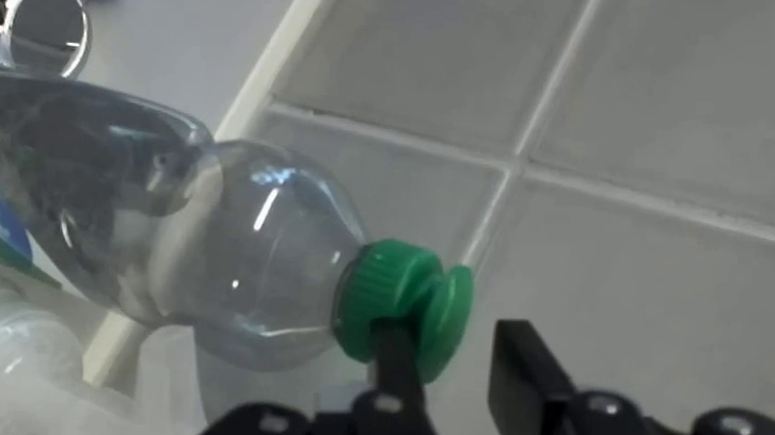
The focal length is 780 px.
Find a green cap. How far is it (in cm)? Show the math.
Location: (380, 286)
Edge pixels: (340, 287), (465, 329)
Span in the image = √((465 − 340)² + (329 − 287)²) = 132 px
True span ≈ 2.9 cm
Depth = focal length × true span / span in the image = 780 × 2.9 / 132 = 17.1 cm
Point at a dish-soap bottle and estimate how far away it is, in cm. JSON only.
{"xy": [80, 180], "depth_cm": 17.9}
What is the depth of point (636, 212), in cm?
23.3
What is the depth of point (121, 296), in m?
0.18
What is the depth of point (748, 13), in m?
0.25
